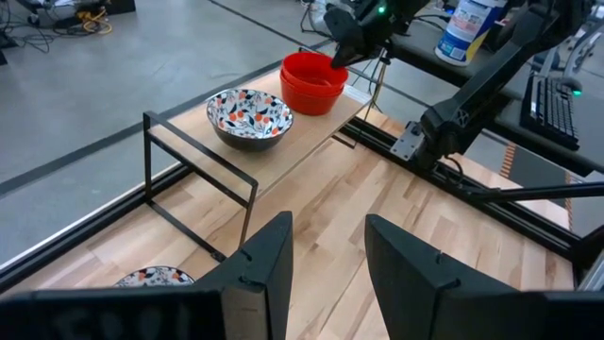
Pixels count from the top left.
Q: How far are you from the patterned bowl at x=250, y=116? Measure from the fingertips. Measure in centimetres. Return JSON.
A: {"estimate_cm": 42.5}
